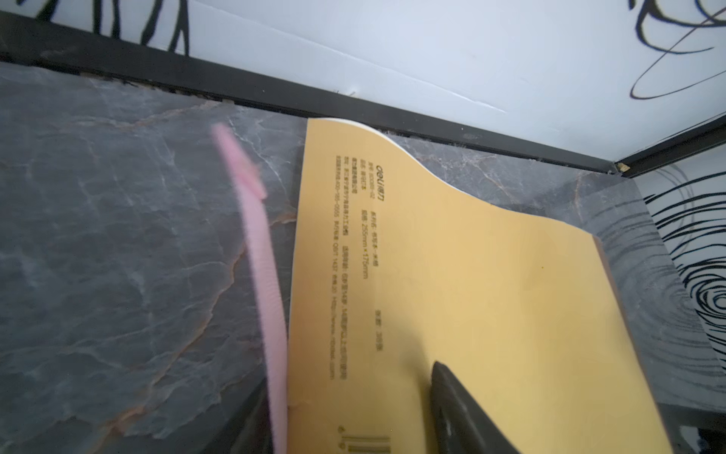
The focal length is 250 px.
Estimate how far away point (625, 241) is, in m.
0.306
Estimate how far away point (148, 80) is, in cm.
11.6
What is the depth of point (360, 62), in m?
0.170
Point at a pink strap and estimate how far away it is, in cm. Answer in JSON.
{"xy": [243, 171], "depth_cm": 11.5}
